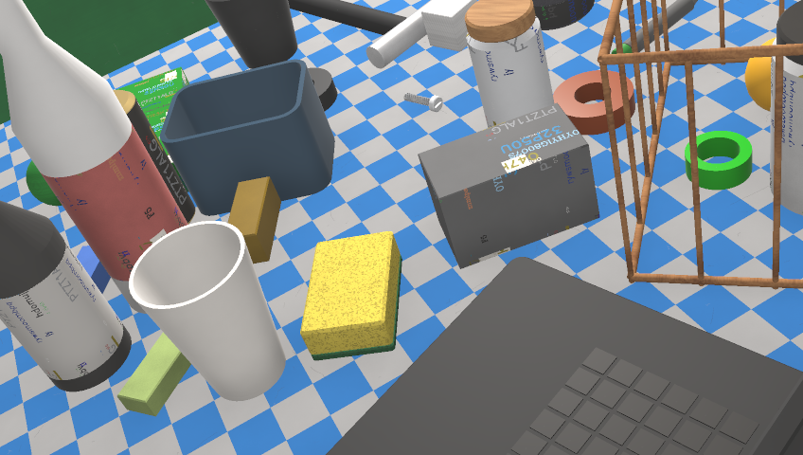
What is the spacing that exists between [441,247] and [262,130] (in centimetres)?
18.7

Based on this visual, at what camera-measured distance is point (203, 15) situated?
1242 mm

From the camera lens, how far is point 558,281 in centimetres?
63.6

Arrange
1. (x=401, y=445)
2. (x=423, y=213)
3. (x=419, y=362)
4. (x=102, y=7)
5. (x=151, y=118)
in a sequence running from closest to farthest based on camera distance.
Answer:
(x=401, y=445), (x=419, y=362), (x=423, y=213), (x=151, y=118), (x=102, y=7)

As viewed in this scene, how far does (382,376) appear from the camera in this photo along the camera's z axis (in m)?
0.629

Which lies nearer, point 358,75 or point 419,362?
point 419,362

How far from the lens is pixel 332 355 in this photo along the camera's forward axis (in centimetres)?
65.0

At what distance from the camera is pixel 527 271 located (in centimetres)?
65.0

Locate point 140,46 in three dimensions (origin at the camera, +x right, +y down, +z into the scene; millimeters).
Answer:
(-359, -248, 1227)

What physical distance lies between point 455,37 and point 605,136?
22.6cm

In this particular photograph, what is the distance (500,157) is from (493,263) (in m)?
0.083

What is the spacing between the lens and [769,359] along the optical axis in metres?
0.543

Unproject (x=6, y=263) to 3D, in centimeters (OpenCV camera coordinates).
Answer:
(-27.3, 2.5, 61.6)

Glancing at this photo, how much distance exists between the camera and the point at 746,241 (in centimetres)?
63.3

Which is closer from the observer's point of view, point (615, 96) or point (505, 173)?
point (505, 173)

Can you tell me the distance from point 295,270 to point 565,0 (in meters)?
0.390

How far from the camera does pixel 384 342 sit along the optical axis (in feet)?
2.090
